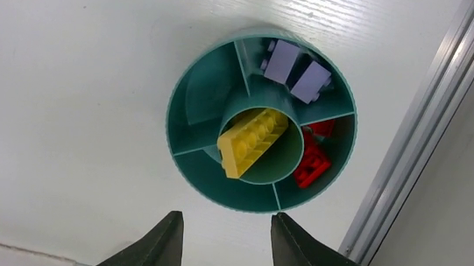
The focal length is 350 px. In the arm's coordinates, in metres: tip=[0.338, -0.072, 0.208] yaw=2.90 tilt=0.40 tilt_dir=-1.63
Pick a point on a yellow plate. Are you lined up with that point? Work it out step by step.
Yellow plate: at (251, 141)
Spot straight below the gripper: (239, 131)
Offset right in the image: about 0.009 m
Offset up in the image: about -0.011 m
Image right, in the arm's axes = (cos(yaw), sin(yaw)) = (cos(2.90), sin(2.90)) = (-0.971, 0.239)
Image up, in the arm's axes = (-sin(yaw), cos(yaw)) = (-0.239, -0.971)
Move = offset right * image right + offset up * image up = 0.009 * (-0.971, 0.239) + (-0.011) * (-0.239, -0.971) = (-0.006, 0.013) m
New position = tip + move = (0.338, -0.072) + (-0.006, 0.013) = (0.332, -0.059) m
Length of the move = sqrt((-0.006)^2 + 0.013^2) = 0.014 m
Lined up (within 0.02 m)? 0.014 < 0.02, so yes
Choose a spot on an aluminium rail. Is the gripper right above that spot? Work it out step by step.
Aluminium rail: at (437, 129)
Spot straight below the gripper: (239, 131)
Offset right in the image: about 0.219 m
Offset up in the image: about -0.047 m
Image right, in the arm's axes = (cos(yaw), sin(yaw)) = (cos(2.90), sin(2.90)) = (-0.971, 0.239)
Image up, in the arm's axes = (-sin(yaw), cos(yaw)) = (-0.239, -0.971)
Move = offset right * image right + offset up * image up = 0.219 * (-0.971, 0.239) + (-0.047) * (-0.239, -0.971) = (-0.201, 0.098) m
New position = tip + move = (0.338, -0.072) + (-0.201, 0.098) = (0.137, 0.026) m
Length of the move = sqrt((-0.201)^2 + 0.098^2) = 0.224 m
Lined up (within 0.02 m)? 0.224 >= 0.02, so no
